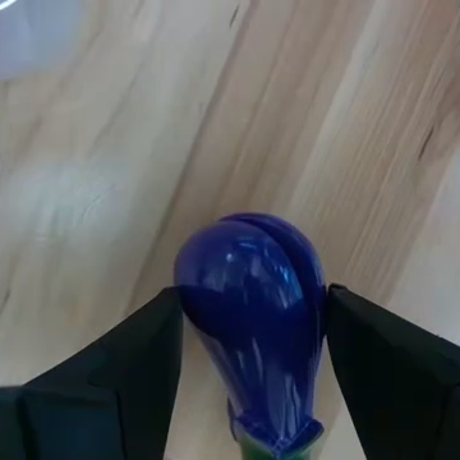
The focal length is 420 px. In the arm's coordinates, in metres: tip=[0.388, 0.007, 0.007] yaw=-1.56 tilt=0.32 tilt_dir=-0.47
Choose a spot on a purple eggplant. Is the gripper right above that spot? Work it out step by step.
Purple eggplant: pixel (254, 321)
Going straight down, the gripper lands at: (251, 306)
Offset right in the image ≈ -0.003 m
Offset up in the image ≈ -0.001 m
Image right, in the arm's axes = (cos(yaw), sin(yaw)) = (cos(-1.56), sin(-1.56)) = (0.011, -1.000)
Image up, in the arm's axes = (-sin(yaw), cos(yaw)) = (1.000, 0.011)
Move = offset right × image right + offset up × image up = -0.003 × (0.011, -1.000) + (-0.001) × (1.000, 0.011) = (-0.001, 0.003) m
New position = tip + move = (0.388, 0.007) + (-0.001, 0.003) = (0.387, 0.010) m
Length of the move = √((-0.001)² + 0.003²) = 0.003 m
Lined up (within 0.02 m)? 0.003 < 0.02, so yes
